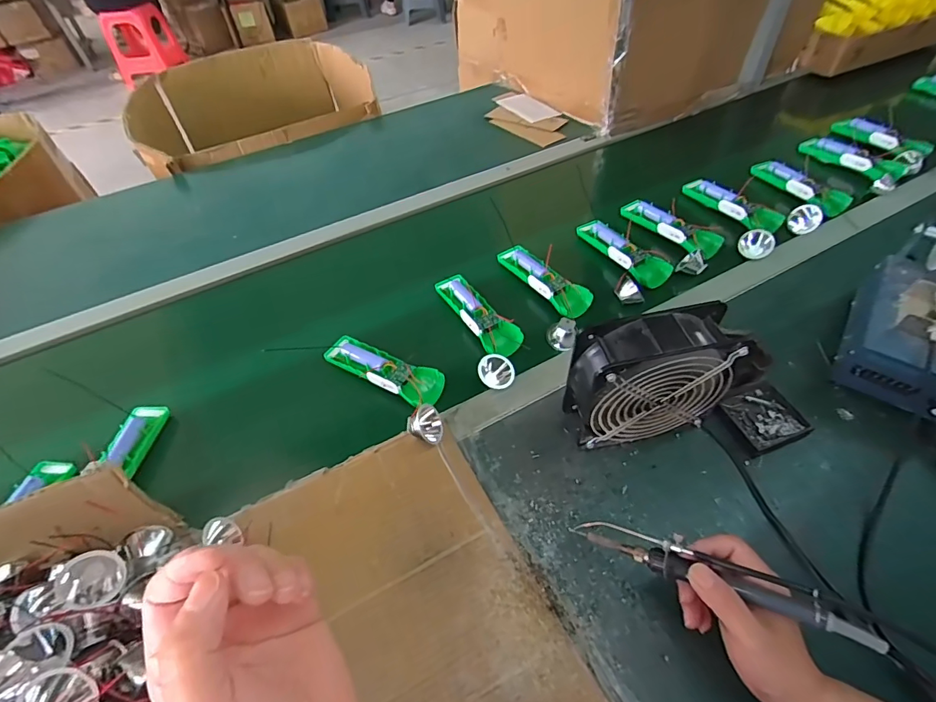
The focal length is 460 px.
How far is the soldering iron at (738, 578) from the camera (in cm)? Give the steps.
Edges: (570, 529), (888, 643)
Actual span across the line of sight ~ 25.2 cm
Apparent span = sqrt((888 - 570)**2 + (643 - 529)**2) = 338 px
Depth = focal length * actual span / apparent span = 460 * 25.2 / 338 = 34.3 cm
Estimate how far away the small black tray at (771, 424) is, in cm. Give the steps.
Edges: (735, 438), (794, 407)
Actual span across the line of sight ~ 7.1 cm
Apparent span = sqrt((794 - 735)**2 + (438 - 407)**2) = 67 px
Depth = focal length * actual span / apparent span = 460 * 7.1 / 67 = 48.7 cm
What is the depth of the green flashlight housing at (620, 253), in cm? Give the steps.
Edges: (581, 224), (666, 281)
Actual span across the line of sight ~ 15.1 cm
Apparent span = sqrt((666 - 581)**2 + (281 - 224)**2) = 102 px
Depth = focal length * actual span / apparent span = 460 * 15.1 / 102 = 68.1 cm
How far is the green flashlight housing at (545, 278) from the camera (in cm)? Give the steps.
Edges: (498, 254), (587, 311)
Actual span across the line of sight ~ 15.2 cm
Apparent span = sqrt((587 - 498)**2 + (311 - 254)**2) = 106 px
Depth = focal length * actual span / apparent span = 460 * 15.2 / 106 = 66.0 cm
